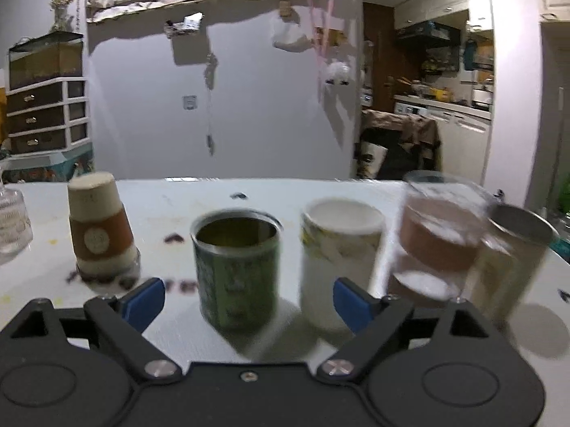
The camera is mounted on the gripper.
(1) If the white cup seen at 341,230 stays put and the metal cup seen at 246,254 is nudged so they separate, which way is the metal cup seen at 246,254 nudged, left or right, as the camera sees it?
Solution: Left.
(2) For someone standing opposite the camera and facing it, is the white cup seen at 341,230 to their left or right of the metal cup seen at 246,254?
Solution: Left.
